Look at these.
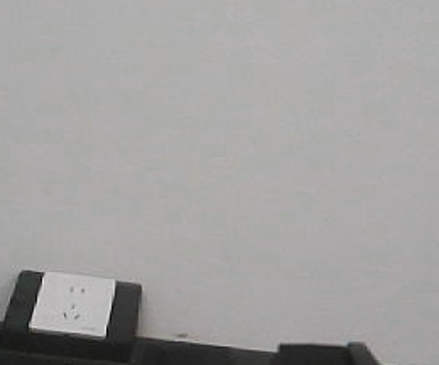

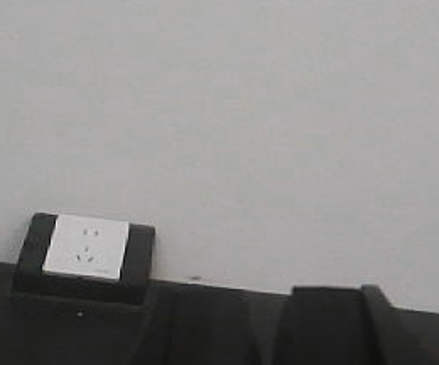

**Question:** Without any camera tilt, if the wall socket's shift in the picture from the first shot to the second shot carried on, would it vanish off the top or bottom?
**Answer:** top

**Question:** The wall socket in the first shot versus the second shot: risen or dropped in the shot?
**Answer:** dropped

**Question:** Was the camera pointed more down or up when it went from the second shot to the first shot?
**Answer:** up

